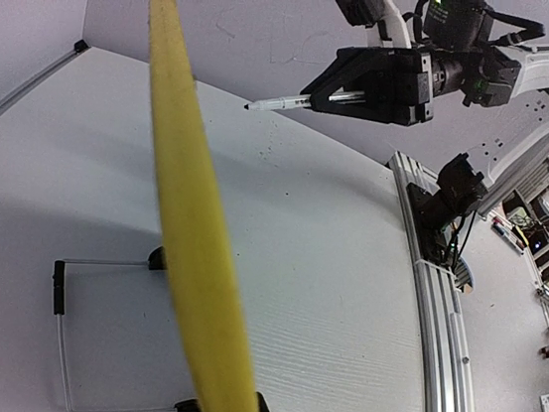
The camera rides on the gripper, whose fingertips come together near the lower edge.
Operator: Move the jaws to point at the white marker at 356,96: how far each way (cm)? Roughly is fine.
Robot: right: 10 centimetres; up: 8 centimetres
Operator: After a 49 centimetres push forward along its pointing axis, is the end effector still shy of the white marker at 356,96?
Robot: nope
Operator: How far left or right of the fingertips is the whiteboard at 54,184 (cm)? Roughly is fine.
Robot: left: 23 centimetres
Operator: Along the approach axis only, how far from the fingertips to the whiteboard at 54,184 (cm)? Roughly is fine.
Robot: 30 centimetres
